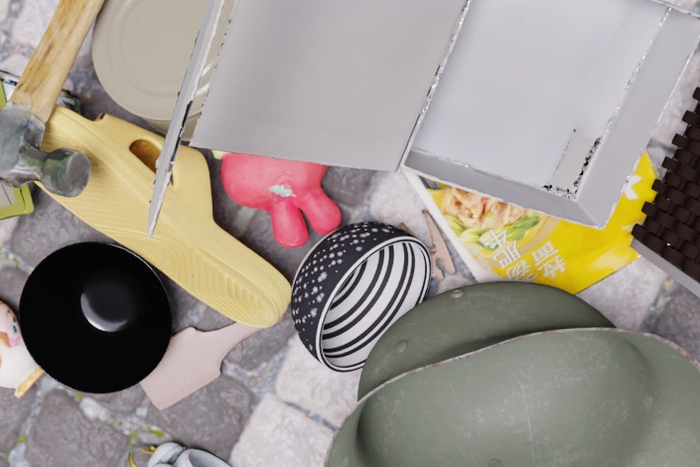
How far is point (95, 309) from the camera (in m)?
0.720
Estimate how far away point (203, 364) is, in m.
0.759
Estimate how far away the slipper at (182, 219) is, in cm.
70.8
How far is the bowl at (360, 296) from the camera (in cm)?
71.2
